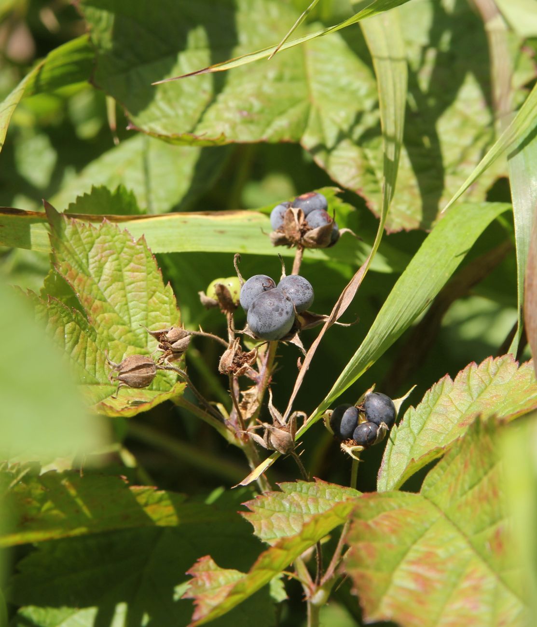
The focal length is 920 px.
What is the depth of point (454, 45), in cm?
30.2
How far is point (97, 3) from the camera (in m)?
0.286
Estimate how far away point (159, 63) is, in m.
0.292
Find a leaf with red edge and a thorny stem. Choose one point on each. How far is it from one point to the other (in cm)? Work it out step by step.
Leaf with red edge: at (108, 311), depth ≈ 23.1 cm
Thorny stem: at (265, 375), depth ≈ 22.1 cm
Gap across the image ≈ 4.2 cm
Depth gap = 23.1 − 22.1 = 1.0 cm
Distance = √(gap across the image² + depth gap²) = √(4.2² + 1.0²) = 4.3 cm
